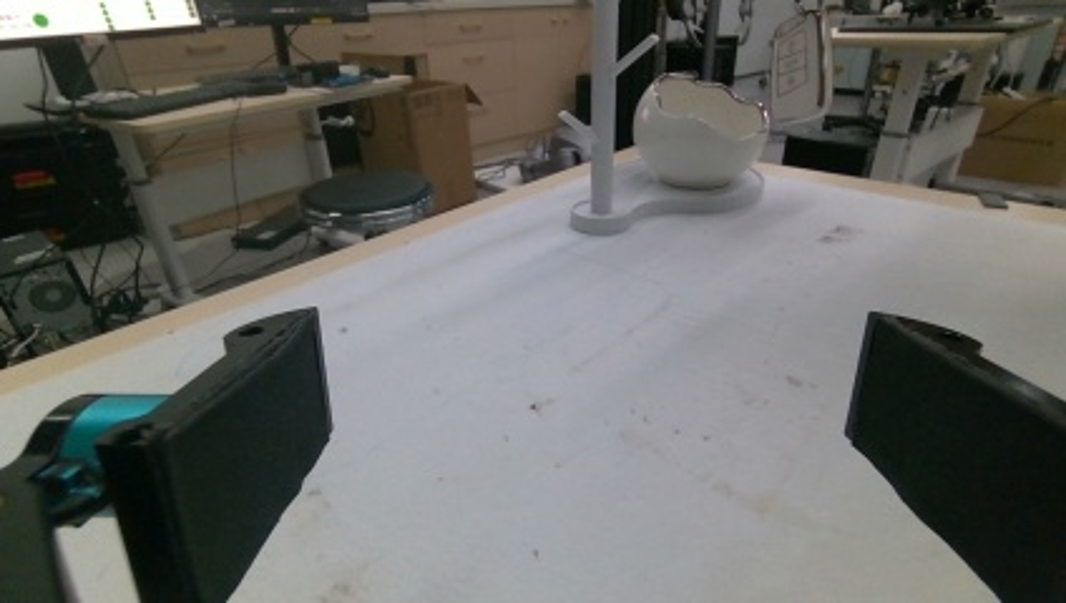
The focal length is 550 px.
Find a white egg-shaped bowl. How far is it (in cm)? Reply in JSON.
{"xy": [700, 129], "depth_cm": 51.1}
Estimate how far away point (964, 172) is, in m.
2.62
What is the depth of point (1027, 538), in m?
0.06
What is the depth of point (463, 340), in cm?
35.4
